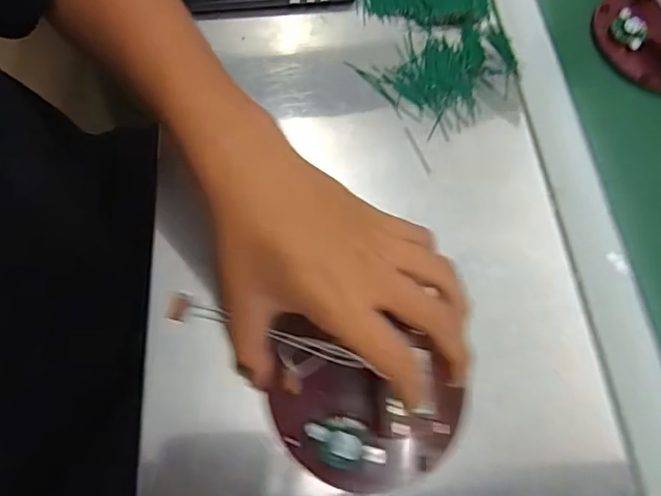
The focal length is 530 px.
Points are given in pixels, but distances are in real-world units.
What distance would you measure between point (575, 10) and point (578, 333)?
845 mm

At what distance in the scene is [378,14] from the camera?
1.525 ft

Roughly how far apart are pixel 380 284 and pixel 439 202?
0.141 m

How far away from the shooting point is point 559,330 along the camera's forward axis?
14.49 inches

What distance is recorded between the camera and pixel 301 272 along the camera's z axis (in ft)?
0.926

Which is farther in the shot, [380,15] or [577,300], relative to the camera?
[380,15]

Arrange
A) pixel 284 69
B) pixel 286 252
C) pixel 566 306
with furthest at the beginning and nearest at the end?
pixel 284 69 → pixel 566 306 → pixel 286 252

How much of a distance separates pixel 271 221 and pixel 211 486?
432 mm

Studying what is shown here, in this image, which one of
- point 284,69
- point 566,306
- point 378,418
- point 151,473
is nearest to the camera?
point 378,418

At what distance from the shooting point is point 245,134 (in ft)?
0.940

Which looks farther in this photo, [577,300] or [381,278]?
[577,300]

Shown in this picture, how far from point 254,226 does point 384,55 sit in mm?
246

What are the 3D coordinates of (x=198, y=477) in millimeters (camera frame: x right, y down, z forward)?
(-145, 245, 608)

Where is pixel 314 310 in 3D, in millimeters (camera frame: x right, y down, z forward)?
(-9, 32, 289)

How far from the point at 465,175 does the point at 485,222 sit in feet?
0.134

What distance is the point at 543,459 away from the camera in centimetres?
35.5

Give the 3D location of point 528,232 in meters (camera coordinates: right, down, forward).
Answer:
(0.142, -0.013, 0.399)

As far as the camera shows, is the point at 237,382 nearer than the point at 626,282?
No

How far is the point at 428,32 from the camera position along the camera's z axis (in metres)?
0.462

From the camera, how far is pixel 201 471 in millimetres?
612

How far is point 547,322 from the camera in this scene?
37.1 cm

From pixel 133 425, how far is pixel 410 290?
38.4 centimetres

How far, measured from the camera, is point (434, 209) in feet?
1.331
